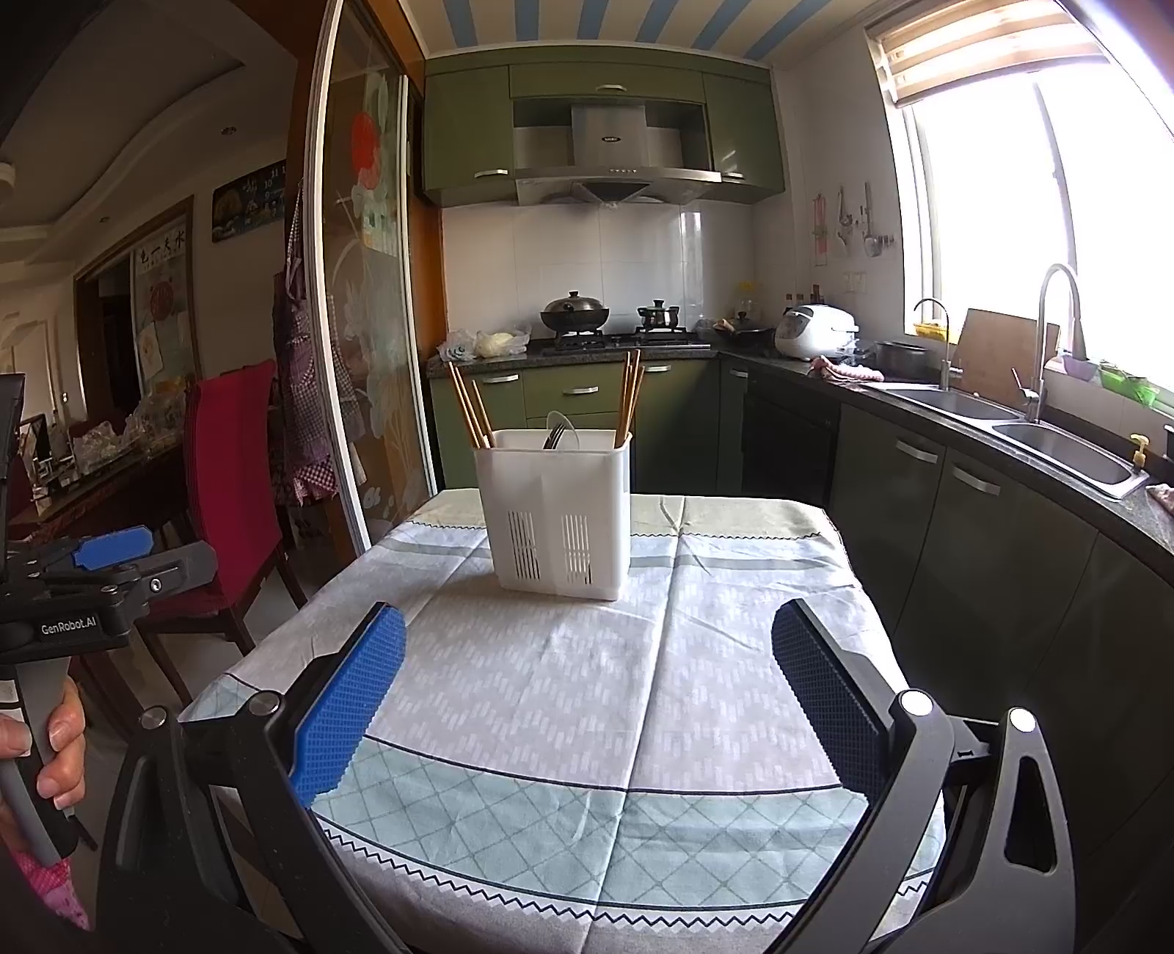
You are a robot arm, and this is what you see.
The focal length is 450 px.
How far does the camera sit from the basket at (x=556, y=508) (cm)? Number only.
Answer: 40.9
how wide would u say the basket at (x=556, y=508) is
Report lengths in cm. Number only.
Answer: 14.0
